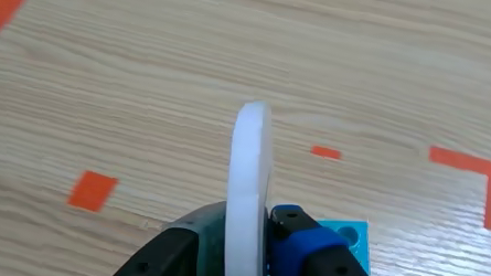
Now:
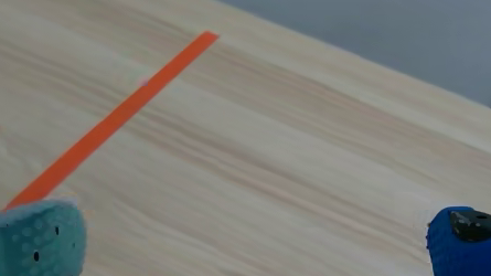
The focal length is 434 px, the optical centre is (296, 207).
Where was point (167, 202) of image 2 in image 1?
[147, 38]
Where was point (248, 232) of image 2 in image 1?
[268, 54]
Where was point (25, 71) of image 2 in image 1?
out of view
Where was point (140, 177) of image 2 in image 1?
[102, 14]
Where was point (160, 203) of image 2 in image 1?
[138, 41]
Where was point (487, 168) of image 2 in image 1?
out of view
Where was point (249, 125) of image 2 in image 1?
out of view
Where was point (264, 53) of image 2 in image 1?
out of view
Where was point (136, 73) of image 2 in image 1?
out of view
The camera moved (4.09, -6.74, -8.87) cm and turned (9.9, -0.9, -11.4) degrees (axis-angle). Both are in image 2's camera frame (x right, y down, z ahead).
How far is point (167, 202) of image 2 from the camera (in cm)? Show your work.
Match in image 1: (147, 38)
Lens distortion: small
Corrected for the turn = (147, 38) rotated by (-9.9, 0.9, 11.4) degrees = (189, 96)
Disparity in y = 96 − 202 = -106 px
Pixels from centre = 96 − 207 = -111 px
Depth = (focal length × move down − pixels from centre × move ahead) / disparity = (434 × (-6.74) − (-111) × (-8.87)) / (-106) = (-2925.16 − 984.57) / (-106) = -3909.73 / (-106) = 36.9 cm
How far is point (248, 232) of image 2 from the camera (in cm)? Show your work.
Match in image 1: (268, 54)
Lens distortion: small
Corrected for the turn = (268, 54) rotated by (-9.9, 0.9, 11.4) degrees = (298, 132)
Disparity in y = 132 − 232 = -100 px
Pixels from centre = 132 − 207 = -75 px
Depth = (focal length × move down − pixels from centre × move ahead) / disparity = (434 × (-6.74) − (-75) × (-8.87)) / (-100) = (-2925.16 − 665.25) / (-100) = -3590.41 / (-100) = 35.9 cm
